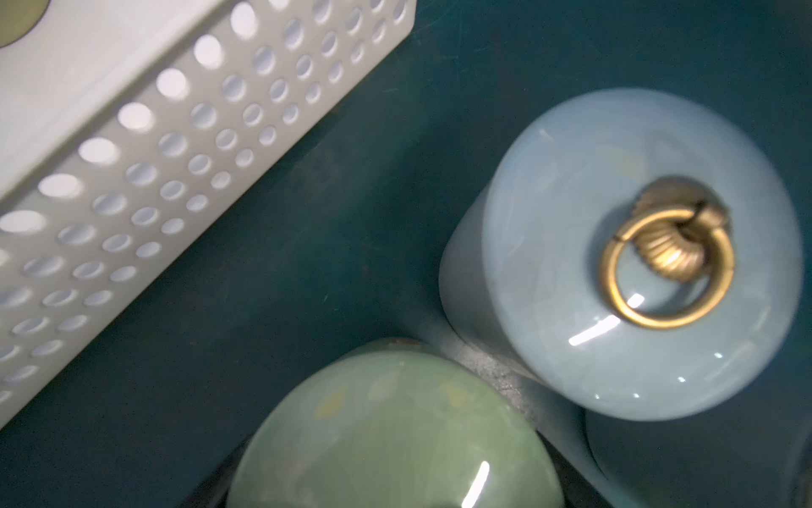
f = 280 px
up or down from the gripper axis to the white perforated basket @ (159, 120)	up
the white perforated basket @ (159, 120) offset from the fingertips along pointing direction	0.036 m
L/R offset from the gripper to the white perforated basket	left: 0.074 m
